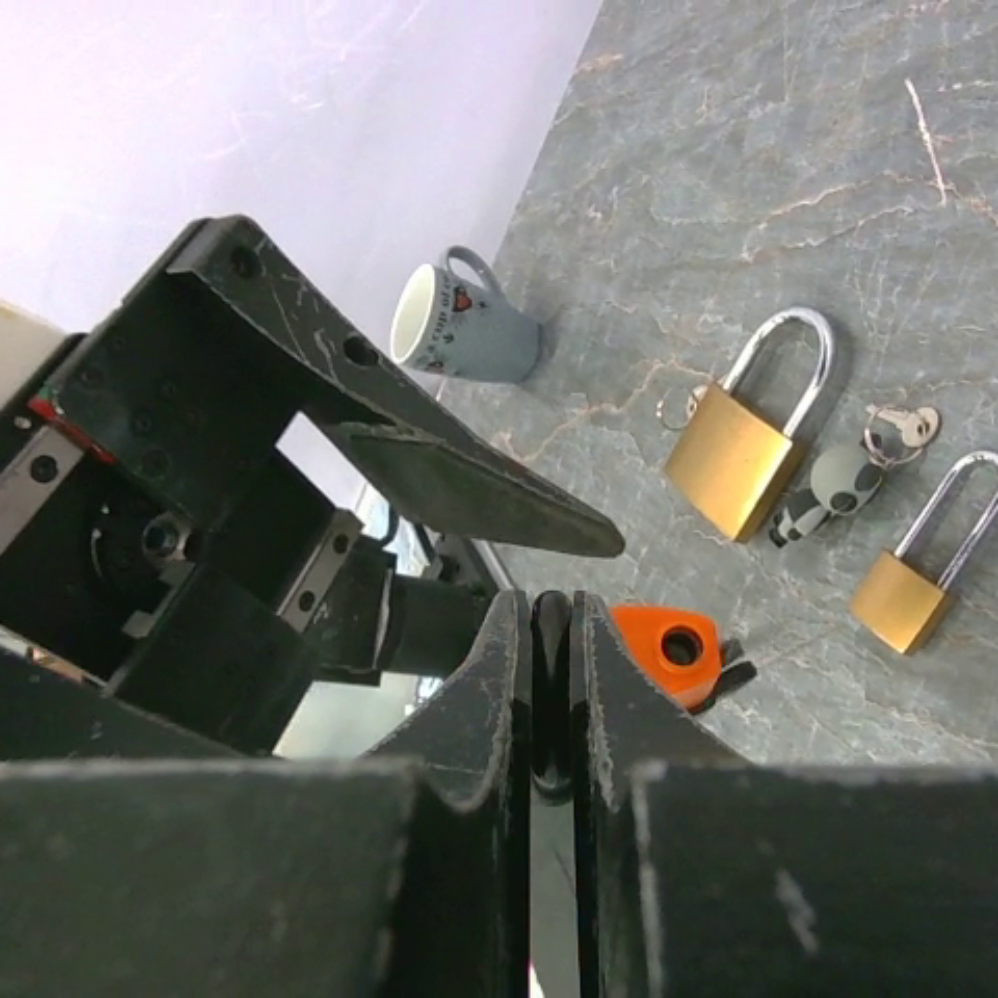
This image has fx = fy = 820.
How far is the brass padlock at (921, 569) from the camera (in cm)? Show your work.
Actual span ≈ 7.3 cm
Edge pixels: (877, 636), (997, 456)
Apparent span = sqrt((997 - 877)^2 + (636 - 456)^2) = 216 px
Depth = focal length * actual span / apparent span = 820 * 7.3 / 216 = 27.7 cm
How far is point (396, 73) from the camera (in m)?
0.642
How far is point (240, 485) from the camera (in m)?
0.200
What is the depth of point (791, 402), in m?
0.359
